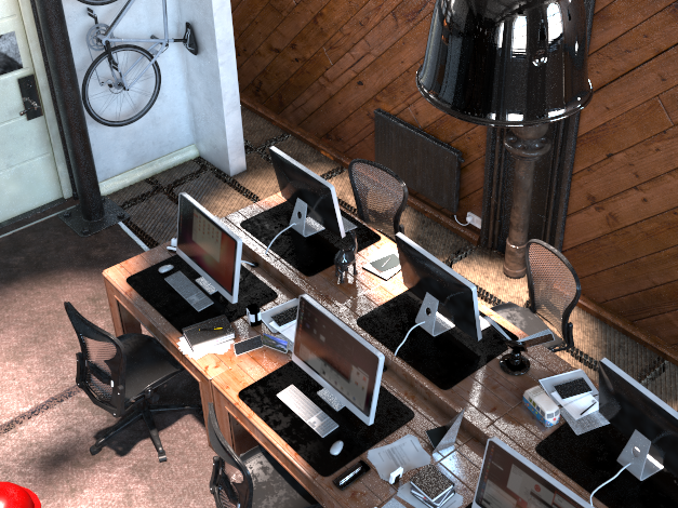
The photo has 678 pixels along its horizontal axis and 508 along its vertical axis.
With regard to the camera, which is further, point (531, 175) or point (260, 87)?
point (260, 87)

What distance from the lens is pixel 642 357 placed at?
6961 mm

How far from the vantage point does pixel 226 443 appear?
507 cm

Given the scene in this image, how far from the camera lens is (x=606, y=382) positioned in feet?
16.9

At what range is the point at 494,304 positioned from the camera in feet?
24.6

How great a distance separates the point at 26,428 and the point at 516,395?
3.27 metres

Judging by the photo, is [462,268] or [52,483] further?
[462,268]

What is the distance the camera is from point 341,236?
6.83 metres

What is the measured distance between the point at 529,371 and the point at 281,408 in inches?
59.7

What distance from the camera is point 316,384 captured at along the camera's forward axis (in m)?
5.83

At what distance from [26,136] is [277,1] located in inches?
100

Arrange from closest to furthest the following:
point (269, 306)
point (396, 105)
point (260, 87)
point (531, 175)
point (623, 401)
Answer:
1. point (623, 401)
2. point (269, 306)
3. point (531, 175)
4. point (396, 105)
5. point (260, 87)

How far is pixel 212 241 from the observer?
20.7 ft

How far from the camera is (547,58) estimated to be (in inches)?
85.8

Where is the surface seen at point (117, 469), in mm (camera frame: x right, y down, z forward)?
(-1401, 1368, 6341)

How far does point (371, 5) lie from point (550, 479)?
468 centimetres

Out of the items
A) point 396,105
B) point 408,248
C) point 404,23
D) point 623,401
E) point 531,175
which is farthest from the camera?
point 396,105

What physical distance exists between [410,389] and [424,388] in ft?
0.39

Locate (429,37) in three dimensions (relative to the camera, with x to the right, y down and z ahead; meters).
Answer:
(0.22, -0.54, 2.34)

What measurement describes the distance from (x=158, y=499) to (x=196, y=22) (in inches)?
163

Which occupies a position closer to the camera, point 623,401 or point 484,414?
point 623,401

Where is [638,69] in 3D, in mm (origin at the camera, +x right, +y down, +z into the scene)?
(1958, -1205, 6088)

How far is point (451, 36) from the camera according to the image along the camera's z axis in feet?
7.29
